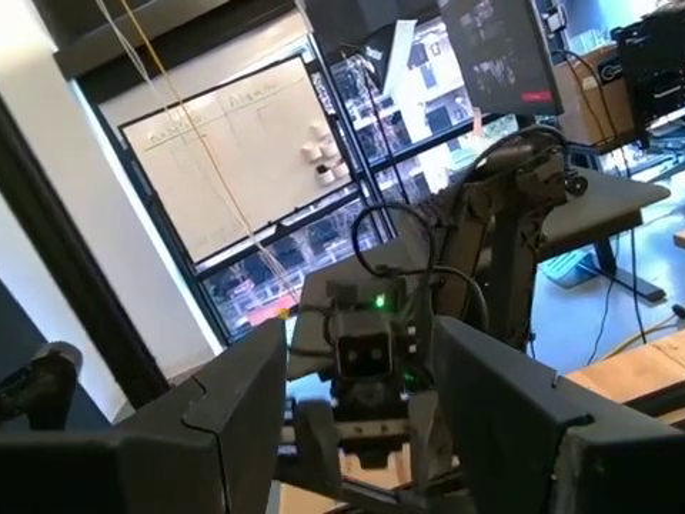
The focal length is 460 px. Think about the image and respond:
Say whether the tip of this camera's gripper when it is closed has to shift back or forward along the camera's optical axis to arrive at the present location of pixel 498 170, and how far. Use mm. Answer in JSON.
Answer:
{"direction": "forward", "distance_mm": 347}

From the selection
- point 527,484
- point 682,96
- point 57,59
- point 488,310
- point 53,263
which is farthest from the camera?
point 57,59

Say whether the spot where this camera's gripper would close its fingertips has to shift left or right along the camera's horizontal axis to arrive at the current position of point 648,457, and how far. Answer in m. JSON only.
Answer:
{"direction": "right", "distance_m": 0.025}

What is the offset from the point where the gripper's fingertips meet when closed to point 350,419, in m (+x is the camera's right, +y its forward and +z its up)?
(0.000, 0.253, -0.108)

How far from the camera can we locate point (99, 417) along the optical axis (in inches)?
105.01

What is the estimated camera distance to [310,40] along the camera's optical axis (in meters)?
2.97

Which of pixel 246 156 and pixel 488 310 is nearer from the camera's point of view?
pixel 488 310

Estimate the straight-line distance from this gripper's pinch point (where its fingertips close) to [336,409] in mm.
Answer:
276

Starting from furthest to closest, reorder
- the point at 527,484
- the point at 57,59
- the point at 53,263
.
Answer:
1. the point at 57,59
2. the point at 53,263
3. the point at 527,484

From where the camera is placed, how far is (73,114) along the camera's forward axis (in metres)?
2.87

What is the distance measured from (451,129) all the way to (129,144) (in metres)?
2.17

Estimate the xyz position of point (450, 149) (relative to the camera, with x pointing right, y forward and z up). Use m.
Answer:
(0.762, 3.322, 0.767)

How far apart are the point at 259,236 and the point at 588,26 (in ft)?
7.89

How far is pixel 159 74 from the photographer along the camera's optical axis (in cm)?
293.4

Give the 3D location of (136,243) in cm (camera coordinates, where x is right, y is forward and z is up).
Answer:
(-140.7, 308.8, 9.4)

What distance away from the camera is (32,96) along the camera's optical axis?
2.77 metres

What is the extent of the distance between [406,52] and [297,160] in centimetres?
101.7

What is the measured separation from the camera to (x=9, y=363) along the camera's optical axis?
2.17 meters

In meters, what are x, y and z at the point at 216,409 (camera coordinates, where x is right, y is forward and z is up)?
(-0.017, 0.062, -0.021)

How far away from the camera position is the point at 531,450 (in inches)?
2.63

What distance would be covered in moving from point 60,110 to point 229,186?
1163 millimetres

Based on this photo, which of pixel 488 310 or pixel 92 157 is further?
pixel 92 157

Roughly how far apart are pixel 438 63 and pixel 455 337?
3.43 meters

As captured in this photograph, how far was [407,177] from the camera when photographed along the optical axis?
3329mm

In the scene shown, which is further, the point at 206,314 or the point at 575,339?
the point at 206,314

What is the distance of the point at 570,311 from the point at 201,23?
272.6 cm

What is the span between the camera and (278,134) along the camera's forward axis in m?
2.97
